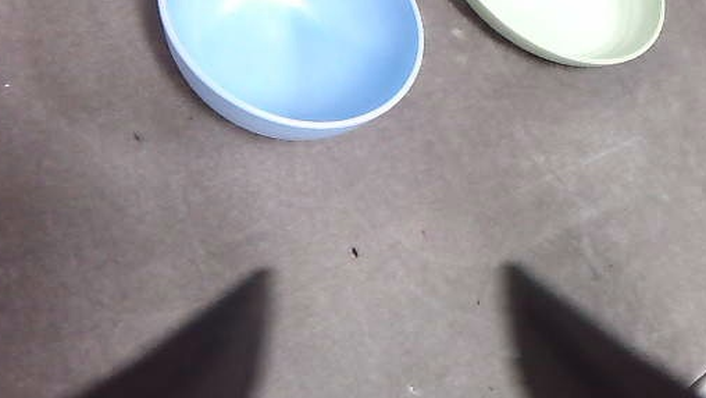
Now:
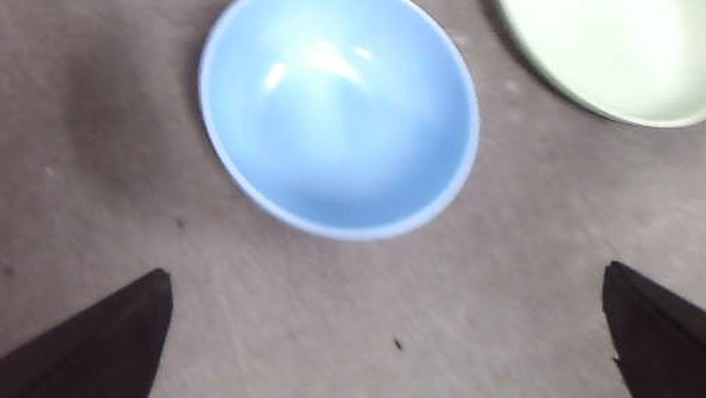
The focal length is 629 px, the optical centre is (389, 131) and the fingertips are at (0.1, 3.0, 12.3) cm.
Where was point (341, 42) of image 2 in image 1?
out of view
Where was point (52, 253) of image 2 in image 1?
[8, 159]
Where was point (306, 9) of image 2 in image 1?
out of view
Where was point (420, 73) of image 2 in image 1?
[369, 3]
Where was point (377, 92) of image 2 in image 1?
[328, 23]
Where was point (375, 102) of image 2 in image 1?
[327, 33]
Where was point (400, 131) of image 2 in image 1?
[352, 58]
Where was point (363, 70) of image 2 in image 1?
[314, 2]
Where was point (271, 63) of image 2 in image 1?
out of view
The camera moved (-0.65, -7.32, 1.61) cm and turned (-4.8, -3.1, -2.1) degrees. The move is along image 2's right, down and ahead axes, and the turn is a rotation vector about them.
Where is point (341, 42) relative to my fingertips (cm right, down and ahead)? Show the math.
In image 1: out of view, so can't triangulate
Estimated depth ~ 34.9 cm
Right of the camera = (x - centre x) * depth / focal length = (341 - 389) * 34.9 / 629 = -2.7 cm
Down from the camera = (y - centre y) * depth / focal length = (42 - 131) * 34.9 / 629 = -4.9 cm
Offset = (right, down, depth) - fingertips = (-2.7, -4.9, 34.9) - (0.1, 3.0, 12.3) = (-2.8, -7.9, 22.6) cm
If I closed now, would that point be between the fingertips? no
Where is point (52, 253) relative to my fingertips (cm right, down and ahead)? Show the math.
In image 1: (8, 159)
Lens distortion: small
Without the rotation = (8, 159) rotated by (4.8, 3.1, 2.1) degrees = (53, 93)
Disparity in y = 93 - 253 = -160 px
Pixels from centre = 93 - 131 = -38 px
Depth = (focal length * move down - pixels from centre * move ahead) / disparity = (629 * (-7.32) - (-38) * 1.61) / (-160) = (-4604.28 - (-61.18)) / (-160) = -4543.1 / (-160) = 28.4 cm
Right of the camera = (x - centre x) * depth / focal length = (52 - 389) * 28.4 / 629 = -15.2 cm
Down from the camera = (y - centre y) * depth / focal length = (253 - 131) * 28.4 / 629 = 5.5 cm
Offset = (right, down, depth) - fingertips = (-15.2, 5.5, 28.4) - (0.1, 3.0, 12.3) = (-15.3, 2.5, 16.1) cm
If I closed now, would that point be between the fingertips? no
